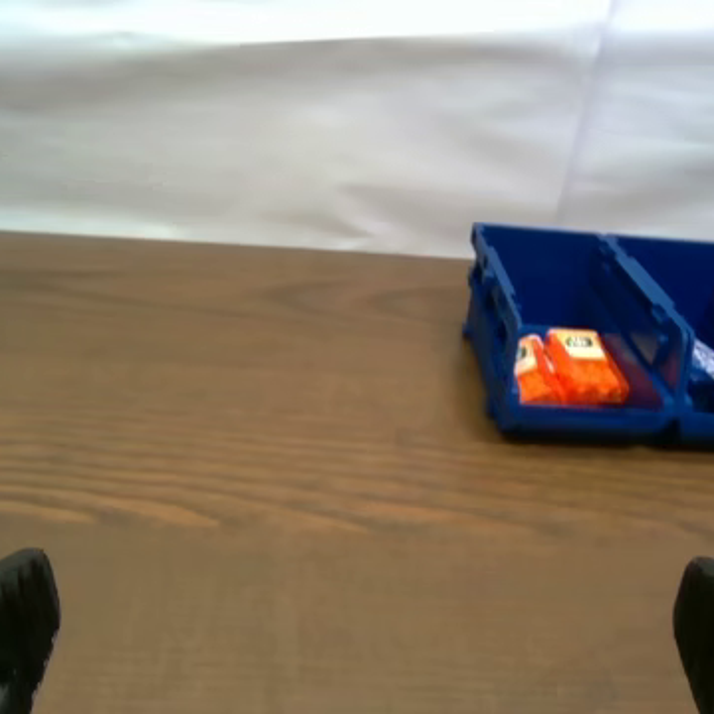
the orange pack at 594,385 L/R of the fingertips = right
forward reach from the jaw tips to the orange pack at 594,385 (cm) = 27.5
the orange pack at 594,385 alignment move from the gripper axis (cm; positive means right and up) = [12.7, -11.3]
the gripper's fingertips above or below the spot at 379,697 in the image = above
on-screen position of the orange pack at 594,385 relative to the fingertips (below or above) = above
